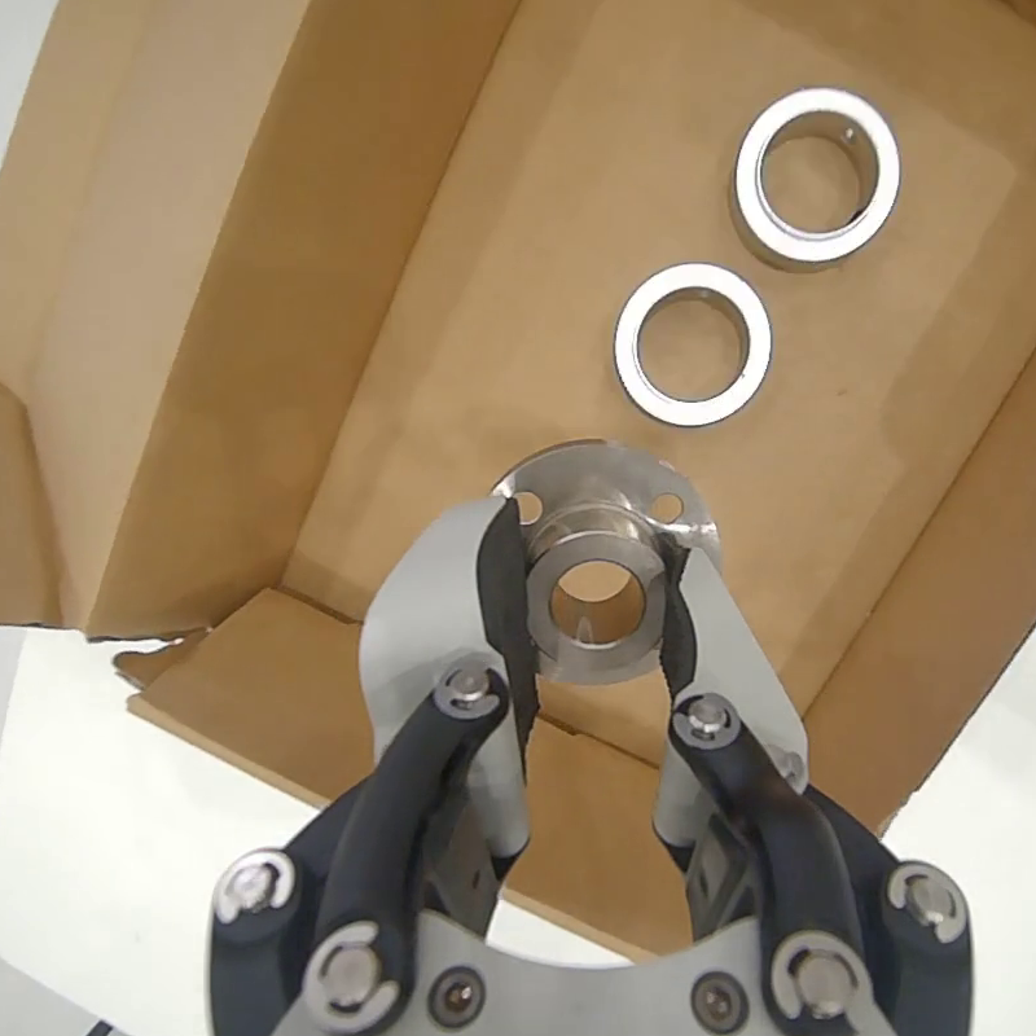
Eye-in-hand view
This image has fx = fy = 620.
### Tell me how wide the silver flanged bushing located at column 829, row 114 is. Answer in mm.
The silver flanged bushing located at column 829, row 114: about 50 mm.

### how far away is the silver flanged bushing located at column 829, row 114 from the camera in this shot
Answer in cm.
I'd estimate 18.0 cm.

